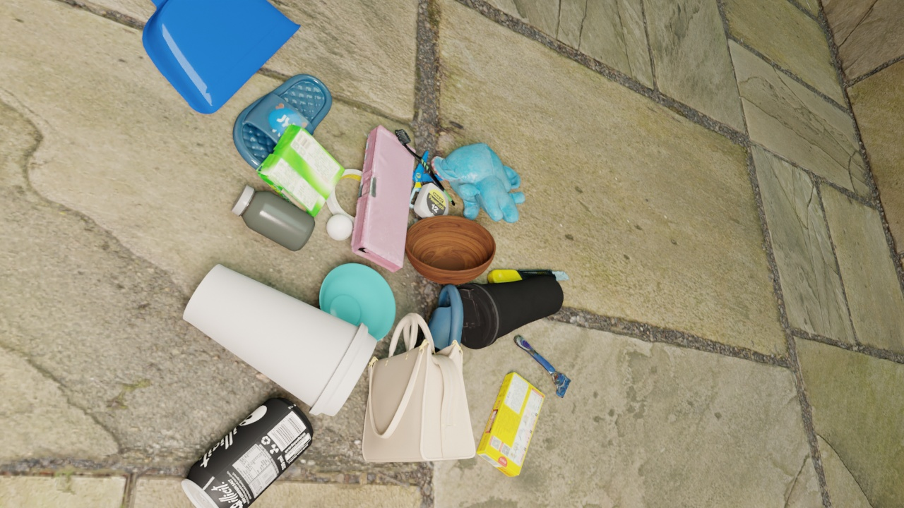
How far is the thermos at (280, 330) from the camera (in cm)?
82.7
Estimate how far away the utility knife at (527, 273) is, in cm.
120.0
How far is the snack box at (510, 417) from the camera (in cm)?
106.0
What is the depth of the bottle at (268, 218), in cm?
91.6
